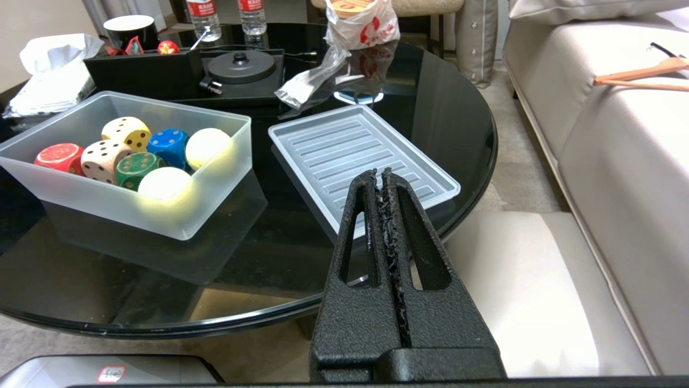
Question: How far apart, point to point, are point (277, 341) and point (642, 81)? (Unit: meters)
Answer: 0.949

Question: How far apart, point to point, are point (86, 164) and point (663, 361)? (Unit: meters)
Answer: 0.908

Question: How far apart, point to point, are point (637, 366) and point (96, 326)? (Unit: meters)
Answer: 0.779

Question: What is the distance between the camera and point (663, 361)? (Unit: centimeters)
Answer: 56.2

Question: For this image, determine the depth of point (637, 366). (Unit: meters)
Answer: 0.578

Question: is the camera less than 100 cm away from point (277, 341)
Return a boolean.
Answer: True

